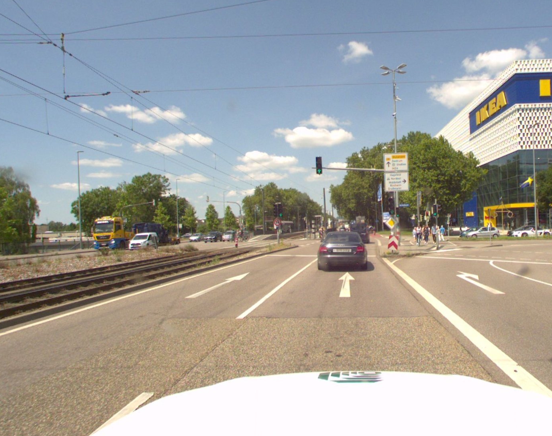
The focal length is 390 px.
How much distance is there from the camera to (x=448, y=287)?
8990 millimetres

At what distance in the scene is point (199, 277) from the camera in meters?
12.9

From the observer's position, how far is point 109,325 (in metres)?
6.83

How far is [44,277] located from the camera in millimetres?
16835

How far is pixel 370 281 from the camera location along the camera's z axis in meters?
10.8

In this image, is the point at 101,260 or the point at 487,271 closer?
the point at 487,271

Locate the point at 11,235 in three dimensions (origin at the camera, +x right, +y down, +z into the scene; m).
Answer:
(-25.03, 1.73, 43.08)

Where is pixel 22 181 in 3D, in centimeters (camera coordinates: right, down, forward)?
(-4605, -666, 8244)

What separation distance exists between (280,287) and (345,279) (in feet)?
7.46

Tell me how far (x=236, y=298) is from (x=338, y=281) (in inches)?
125

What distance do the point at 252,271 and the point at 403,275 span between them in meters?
5.50

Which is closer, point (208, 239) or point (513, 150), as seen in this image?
point (208, 239)

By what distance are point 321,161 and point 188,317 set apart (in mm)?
19502

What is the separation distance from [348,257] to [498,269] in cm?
546

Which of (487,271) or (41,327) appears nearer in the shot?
(41,327)

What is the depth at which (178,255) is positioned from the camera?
27.9m

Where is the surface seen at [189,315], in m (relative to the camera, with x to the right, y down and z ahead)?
(-1.46, 1.71, 7.25)

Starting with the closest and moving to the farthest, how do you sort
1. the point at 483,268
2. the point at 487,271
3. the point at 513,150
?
the point at 487,271, the point at 483,268, the point at 513,150

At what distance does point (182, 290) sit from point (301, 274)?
414 cm

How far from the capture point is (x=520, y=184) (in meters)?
60.6

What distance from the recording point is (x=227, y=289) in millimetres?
10078

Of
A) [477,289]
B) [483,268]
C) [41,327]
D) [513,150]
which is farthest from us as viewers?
[513,150]

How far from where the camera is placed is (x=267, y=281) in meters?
11.4
